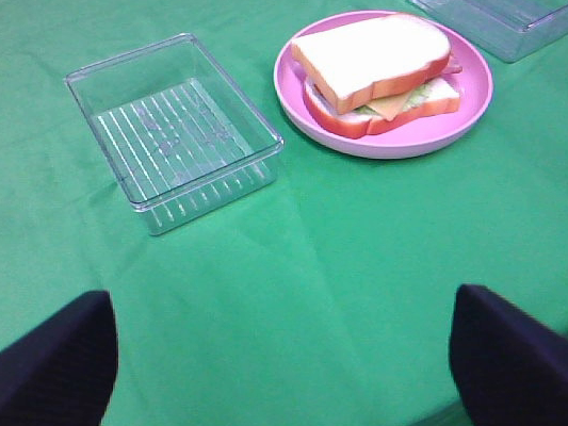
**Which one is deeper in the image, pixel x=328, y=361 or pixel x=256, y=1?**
pixel x=256, y=1

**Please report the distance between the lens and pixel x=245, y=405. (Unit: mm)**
353 mm

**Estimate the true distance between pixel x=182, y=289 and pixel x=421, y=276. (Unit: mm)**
183 mm

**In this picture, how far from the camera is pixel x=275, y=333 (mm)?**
382 mm

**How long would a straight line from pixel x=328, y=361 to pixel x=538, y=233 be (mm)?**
204 mm

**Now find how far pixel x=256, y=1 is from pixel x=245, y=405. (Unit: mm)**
492 mm

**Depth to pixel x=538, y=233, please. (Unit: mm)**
430 mm

